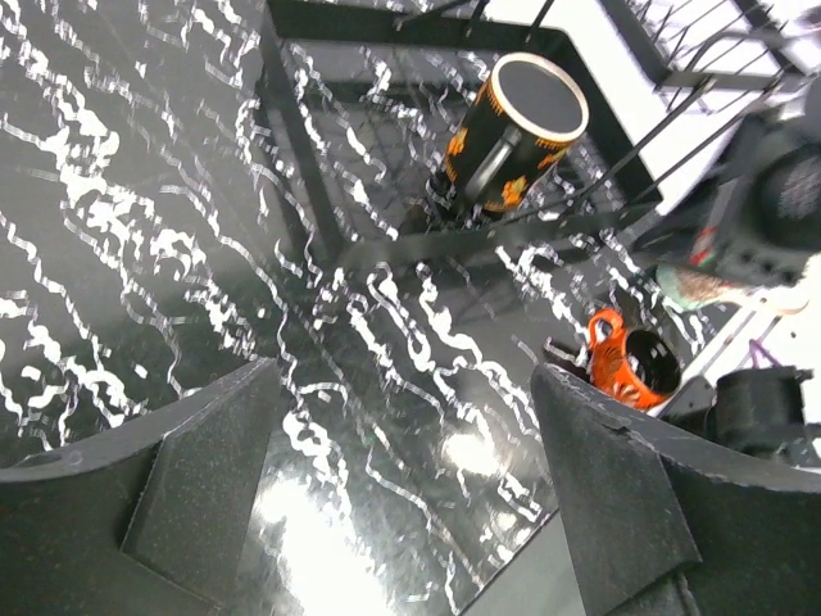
### Work out how far left or right the black mug at (x=529, y=112) is from the claw. Measure in inches.
4.1 inches right

### What advance is still needed to bring the fingertips level with the black mug at (x=529, y=112), in inches?
13.6 inches

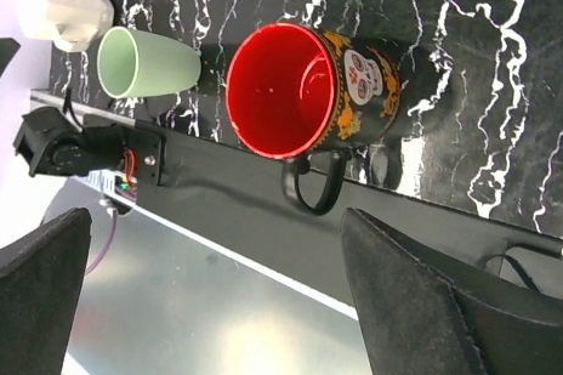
### Work out how far left or right the mint-green cup at (x=140, y=64) is from the claw. Measure in inches.
3.2 inches left

### What advance is still needed to bring the fingertips level with the mint-green cup at (x=140, y=64), in inches?
12.2 inches

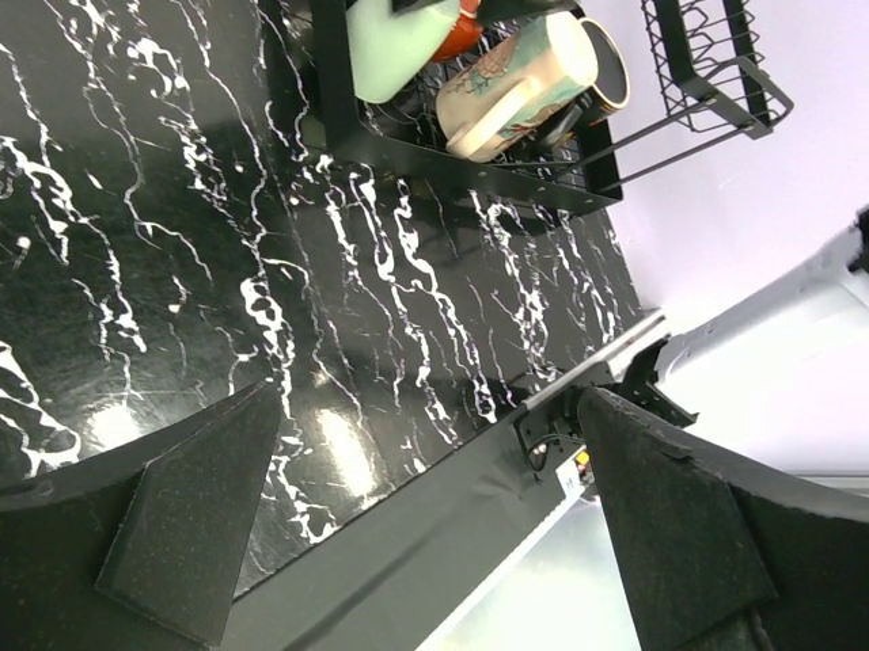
### Work out how far left or right the dish rack at (x=716, y=91) is from the claw. Measure in inches.
9.1 inches right

### What advance is still needed to bring the fingertips level with the dish rack at (x=716, y=91), in inches?
13.9 inches

